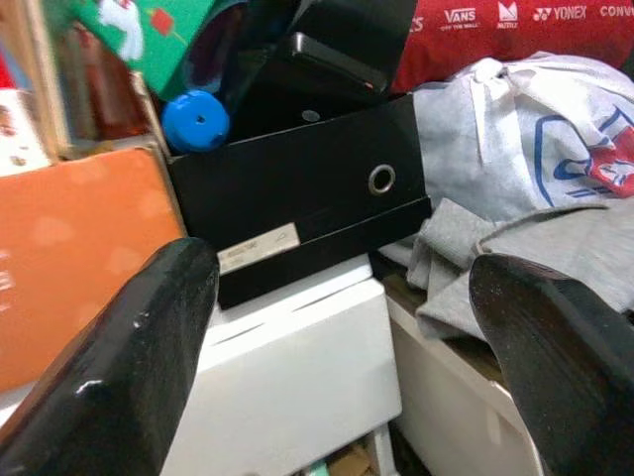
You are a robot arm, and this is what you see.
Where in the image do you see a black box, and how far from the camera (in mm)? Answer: <297, 188>, 304 mm
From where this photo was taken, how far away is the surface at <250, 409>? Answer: 338 mm
